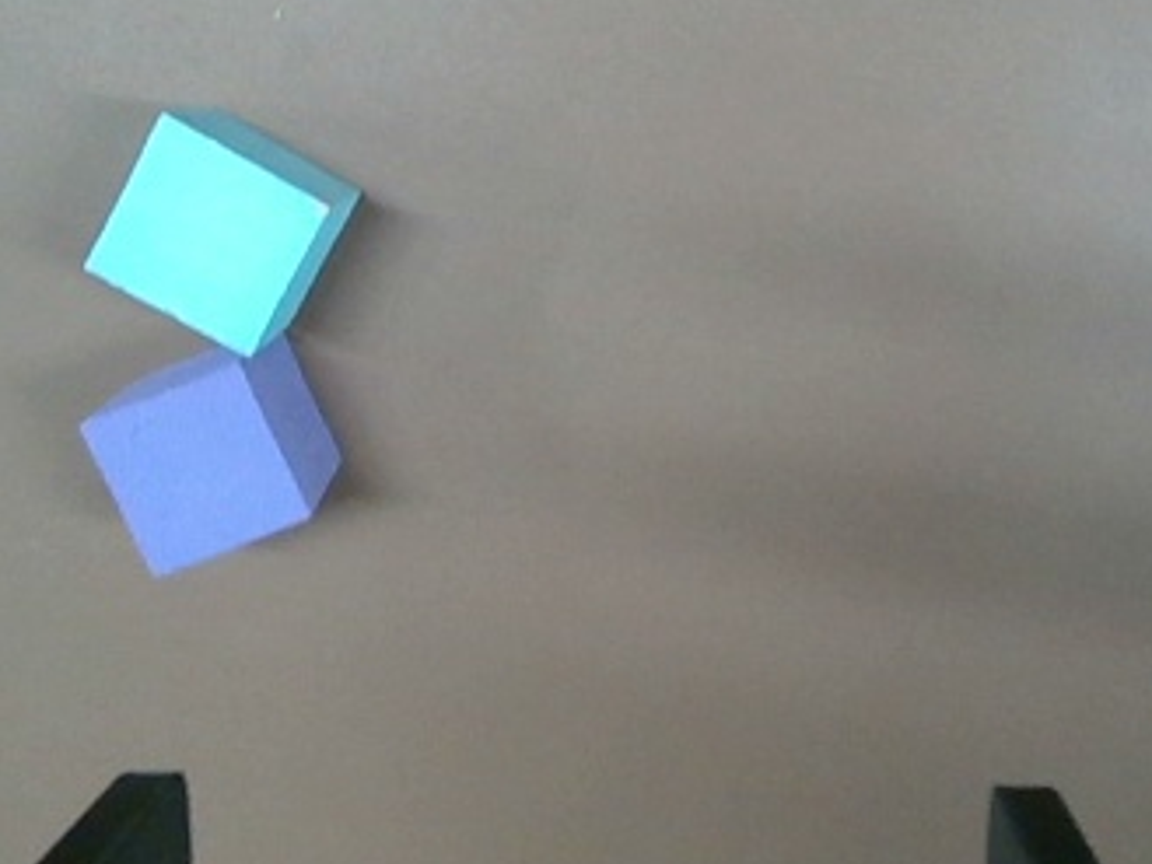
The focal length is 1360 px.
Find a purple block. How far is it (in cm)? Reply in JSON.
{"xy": [218, 452], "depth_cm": 45.7}
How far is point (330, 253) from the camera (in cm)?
50.7
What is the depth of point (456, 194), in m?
0.505
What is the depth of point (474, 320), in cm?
51.5
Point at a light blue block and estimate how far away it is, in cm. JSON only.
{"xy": [225, 225], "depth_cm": 44.5}
